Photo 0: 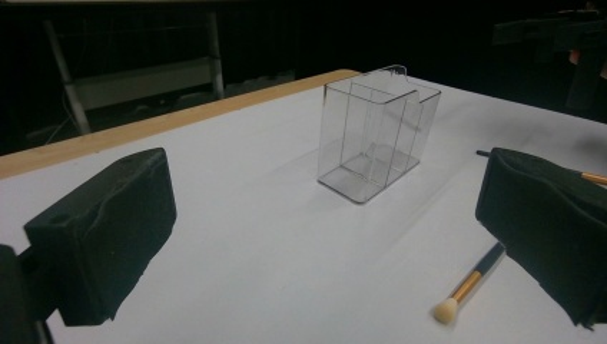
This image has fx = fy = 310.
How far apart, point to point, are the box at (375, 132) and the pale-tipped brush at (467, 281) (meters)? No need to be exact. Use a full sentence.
The distance of the box at (375, 132) from the pale-tipped brush at (467, 281) is about 0.13 meters.
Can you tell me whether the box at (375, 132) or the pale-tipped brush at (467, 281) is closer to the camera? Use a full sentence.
When the box at (375, 132) and the pale-tipped brush at (467, 281) are compared by distance to the camera, the closer is the pale-tipped brush.
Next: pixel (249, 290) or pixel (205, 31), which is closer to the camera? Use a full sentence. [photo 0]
Between pixel (249, 290) and pixel (205, 31), the one closer to the camera is pixel (249, 290).
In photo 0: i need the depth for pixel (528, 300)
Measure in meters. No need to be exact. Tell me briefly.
Measured from the camera, pixel (528, 300) is 0.21 meters away.
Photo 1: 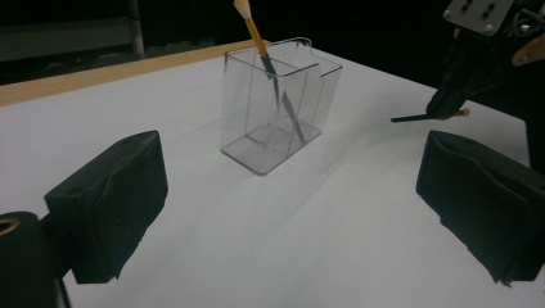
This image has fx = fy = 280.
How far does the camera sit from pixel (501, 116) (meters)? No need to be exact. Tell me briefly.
In camera coordinates, pixel (501, 116) has a depth of 0.50 meters.
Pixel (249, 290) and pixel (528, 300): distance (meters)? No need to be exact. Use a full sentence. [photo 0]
The real-world distance between pixel (249, 290) and pixel (528, 300) is approximately 0.19 meters.
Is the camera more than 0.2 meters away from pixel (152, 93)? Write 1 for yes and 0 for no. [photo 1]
1
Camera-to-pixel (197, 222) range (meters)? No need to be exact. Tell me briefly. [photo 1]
The distance between the lens and pixel (197, 222) is 0.21 meters.
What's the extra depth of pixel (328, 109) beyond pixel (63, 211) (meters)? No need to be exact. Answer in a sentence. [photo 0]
The distance from the camera to pixel (328, 109) minus the distance to pixel (63, 211) comes out to 0.22 meters.
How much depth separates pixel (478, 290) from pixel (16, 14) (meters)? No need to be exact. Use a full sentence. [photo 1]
Pixel (16, 14) is more remote from the camera than pixel (478, 290) by 1.18 meters.
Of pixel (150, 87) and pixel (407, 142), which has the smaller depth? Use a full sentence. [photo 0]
Out of pixel (150, 87) and pixel (407, 142), closest to the camera is pixel (407, 142).
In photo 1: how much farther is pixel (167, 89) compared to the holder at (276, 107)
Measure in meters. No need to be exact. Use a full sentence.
Relative to the holder at (276, 107), pixel (167, 89) is further back by 0.16 meters.
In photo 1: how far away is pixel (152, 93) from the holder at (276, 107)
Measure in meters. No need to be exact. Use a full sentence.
The Euclidean distance from the holder at (276, 107) to pixel (152, 93) measures 0.22 meters.
